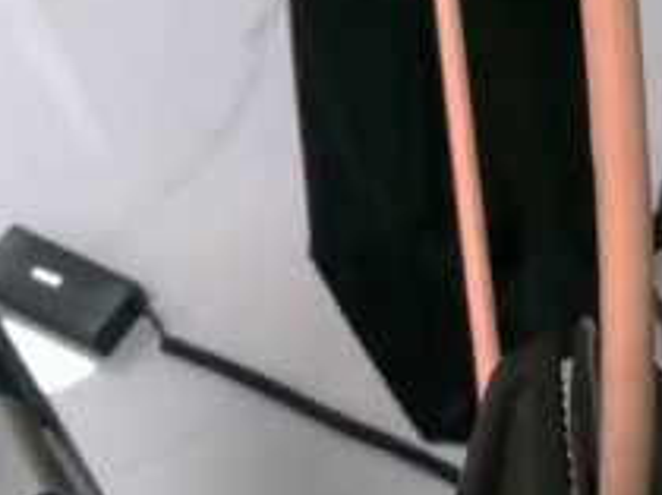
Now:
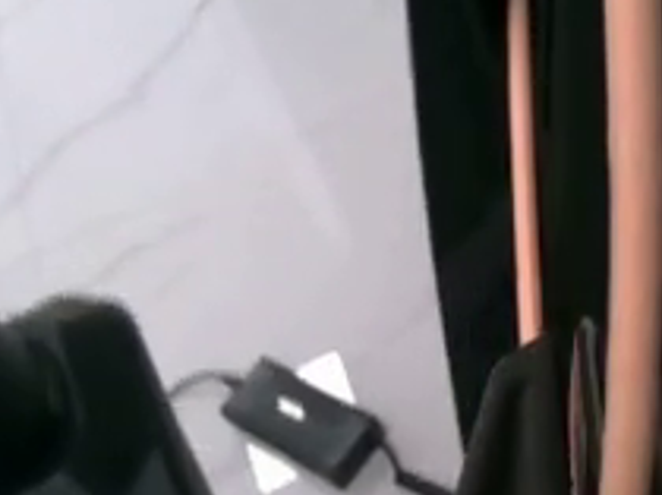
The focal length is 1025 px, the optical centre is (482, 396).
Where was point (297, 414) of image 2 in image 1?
[53, 282]
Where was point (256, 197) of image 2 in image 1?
out of view
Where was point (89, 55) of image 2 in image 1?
out of view
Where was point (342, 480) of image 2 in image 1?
[104, 347]
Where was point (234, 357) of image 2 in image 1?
out of view
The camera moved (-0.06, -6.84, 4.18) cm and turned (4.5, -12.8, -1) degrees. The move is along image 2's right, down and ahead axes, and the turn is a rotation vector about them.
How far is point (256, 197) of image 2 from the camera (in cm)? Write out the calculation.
Same point in image 1: out of view, so can't triangulate
Estimated depth ≈ 158.3 cm
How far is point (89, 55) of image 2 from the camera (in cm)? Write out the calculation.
Same point in image 1: out of view, so can't triangulate
Estimated depth ≈ 185.5 cm
